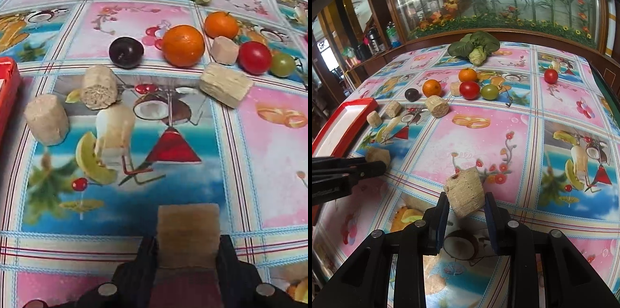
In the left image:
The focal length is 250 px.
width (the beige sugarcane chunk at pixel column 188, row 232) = 2.7 cm.
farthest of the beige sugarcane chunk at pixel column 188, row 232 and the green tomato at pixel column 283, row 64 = The green tomato.
